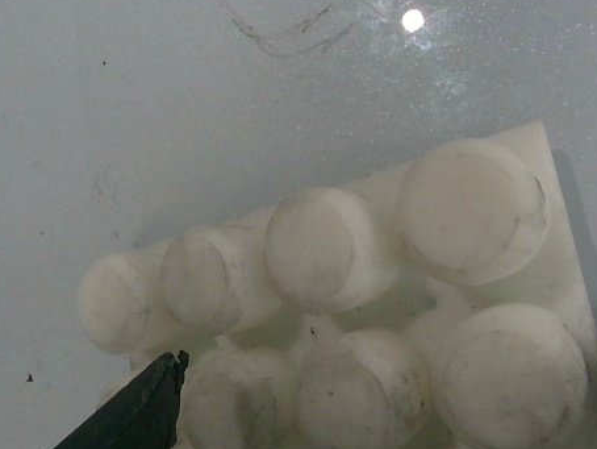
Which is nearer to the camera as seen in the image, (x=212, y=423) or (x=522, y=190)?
(x=522, y=190)

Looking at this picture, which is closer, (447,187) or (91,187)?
(447,187)

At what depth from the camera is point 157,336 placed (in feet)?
0.408

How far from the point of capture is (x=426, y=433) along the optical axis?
0.097 m

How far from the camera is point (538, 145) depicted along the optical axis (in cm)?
9.3

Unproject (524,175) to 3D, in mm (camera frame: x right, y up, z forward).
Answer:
(36, 8, 80)

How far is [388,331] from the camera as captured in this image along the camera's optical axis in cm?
10.1

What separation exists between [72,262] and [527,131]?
147 millimetres

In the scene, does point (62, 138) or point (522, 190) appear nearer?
point (522, 190)

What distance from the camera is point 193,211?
150 millimetres

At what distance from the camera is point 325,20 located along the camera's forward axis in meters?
0.130

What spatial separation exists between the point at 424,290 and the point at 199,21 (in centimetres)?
9.9

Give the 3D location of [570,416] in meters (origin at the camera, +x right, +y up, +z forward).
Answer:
(0.041, -0.029, 0.076)

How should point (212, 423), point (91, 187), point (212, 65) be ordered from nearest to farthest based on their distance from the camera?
point (212, 423), point (212, 65), point (91, 187)

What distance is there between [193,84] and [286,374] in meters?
0.086

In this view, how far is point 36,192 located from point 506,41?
0.158 metres

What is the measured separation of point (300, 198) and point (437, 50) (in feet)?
0.159

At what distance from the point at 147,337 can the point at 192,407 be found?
0.022 meters

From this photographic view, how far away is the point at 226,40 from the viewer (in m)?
0.145

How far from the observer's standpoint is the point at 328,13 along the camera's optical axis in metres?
0.130

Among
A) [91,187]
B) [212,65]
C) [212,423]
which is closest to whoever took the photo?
[212,423]

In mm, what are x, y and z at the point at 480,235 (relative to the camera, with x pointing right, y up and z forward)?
(29, -2, 82)

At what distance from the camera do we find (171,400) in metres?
0.097
